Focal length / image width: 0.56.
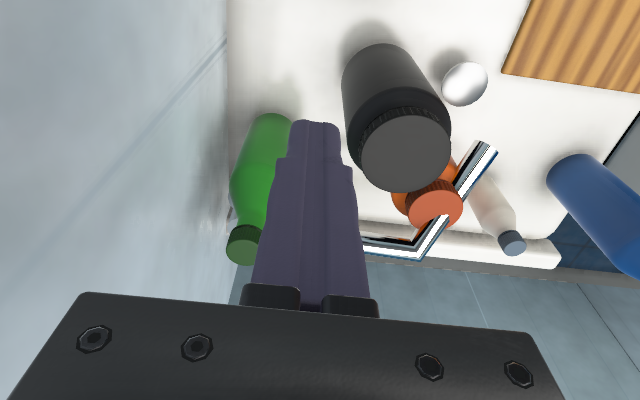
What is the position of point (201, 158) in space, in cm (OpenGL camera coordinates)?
(-11.9, 4.2, -36.2)

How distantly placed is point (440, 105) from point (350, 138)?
0.079 m

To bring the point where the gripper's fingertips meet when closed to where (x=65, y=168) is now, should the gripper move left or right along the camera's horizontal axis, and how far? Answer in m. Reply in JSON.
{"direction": "left", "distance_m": 0.103}

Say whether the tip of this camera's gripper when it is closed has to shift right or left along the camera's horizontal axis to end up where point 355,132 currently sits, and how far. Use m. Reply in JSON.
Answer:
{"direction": "right", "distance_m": 0.033}

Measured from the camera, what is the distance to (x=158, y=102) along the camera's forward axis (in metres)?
0.239

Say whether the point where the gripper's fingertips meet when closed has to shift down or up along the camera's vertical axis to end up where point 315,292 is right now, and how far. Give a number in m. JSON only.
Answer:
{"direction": "down", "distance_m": 0.049}

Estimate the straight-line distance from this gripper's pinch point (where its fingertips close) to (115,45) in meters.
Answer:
0.109

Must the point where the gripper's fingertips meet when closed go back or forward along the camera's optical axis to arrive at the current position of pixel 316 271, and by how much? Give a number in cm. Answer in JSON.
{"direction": "back", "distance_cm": 7.9}

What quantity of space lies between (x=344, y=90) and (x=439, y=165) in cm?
14.3

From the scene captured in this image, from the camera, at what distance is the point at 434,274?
1.703 meters

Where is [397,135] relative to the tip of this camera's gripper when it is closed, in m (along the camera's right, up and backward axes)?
(0.063, 0.022, -0.117)

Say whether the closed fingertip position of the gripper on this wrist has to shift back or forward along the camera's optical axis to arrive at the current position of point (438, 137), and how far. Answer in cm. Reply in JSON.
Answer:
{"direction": "forward", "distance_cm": 11.8}

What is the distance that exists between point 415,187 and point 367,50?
0.582ft

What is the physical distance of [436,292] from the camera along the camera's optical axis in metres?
1.616

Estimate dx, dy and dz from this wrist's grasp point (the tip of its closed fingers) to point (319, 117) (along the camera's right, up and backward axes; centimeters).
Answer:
(0.2, 7.8, -30.1)

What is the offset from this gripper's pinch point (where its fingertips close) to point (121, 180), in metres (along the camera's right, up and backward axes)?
(-0.107, -0.017, -0.035)

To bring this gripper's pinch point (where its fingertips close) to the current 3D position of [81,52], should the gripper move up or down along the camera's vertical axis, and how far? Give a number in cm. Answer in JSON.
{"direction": "up", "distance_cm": 3.4}

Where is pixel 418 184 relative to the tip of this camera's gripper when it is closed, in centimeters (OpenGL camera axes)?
(8.7, -1.5, -14.5)

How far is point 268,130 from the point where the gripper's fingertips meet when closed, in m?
0.264

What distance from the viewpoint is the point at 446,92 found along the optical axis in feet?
1.332
